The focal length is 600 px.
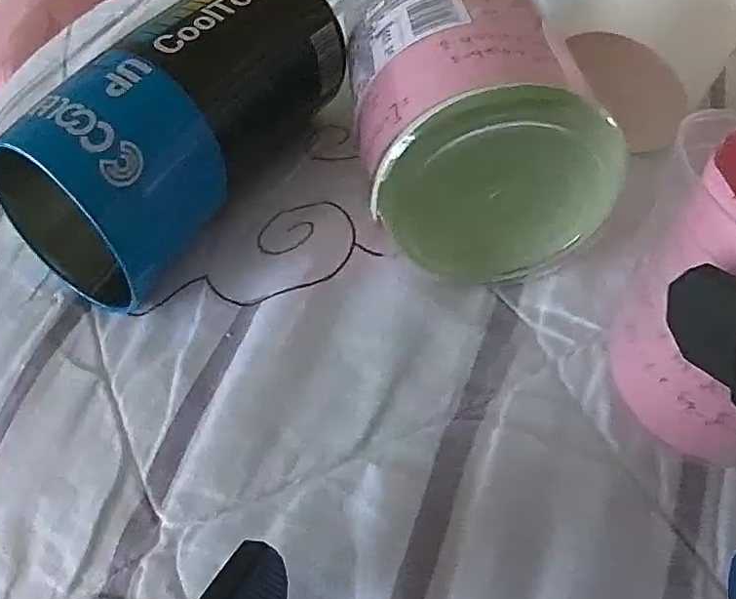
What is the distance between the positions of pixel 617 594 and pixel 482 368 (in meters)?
0.066

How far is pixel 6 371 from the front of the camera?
16.3cm

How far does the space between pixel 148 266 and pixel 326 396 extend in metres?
0.058

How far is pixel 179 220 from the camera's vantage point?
156 mm

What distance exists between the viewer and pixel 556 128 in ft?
0.412

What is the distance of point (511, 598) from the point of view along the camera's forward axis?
0.376 feet

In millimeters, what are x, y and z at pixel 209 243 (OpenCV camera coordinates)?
(-50, -18, 185)

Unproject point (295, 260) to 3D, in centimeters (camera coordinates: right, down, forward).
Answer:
(-2.1, -1.1, 17.7)

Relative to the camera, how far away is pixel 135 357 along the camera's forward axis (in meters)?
0.161

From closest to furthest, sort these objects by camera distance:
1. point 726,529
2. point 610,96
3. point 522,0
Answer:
point 726,529 → point 522,0 → point 610,96

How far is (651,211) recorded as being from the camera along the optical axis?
0.183m

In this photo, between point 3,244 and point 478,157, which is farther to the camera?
point 3,244

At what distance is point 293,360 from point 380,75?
0.250 ft

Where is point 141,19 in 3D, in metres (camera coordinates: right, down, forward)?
(-0.130, -0.153, 0.289)

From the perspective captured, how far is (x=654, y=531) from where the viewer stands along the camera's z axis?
120mm

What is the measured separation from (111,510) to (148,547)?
1.5 centimetres

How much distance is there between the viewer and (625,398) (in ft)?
0.466

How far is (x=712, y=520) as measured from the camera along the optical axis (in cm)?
11.9

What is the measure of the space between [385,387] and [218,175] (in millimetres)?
75

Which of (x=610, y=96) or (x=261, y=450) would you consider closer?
(x=261, y=450)

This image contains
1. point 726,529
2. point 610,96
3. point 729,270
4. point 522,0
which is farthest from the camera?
point 610,96

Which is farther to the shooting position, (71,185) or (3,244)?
(3,244)

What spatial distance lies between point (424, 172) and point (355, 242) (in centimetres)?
5.0
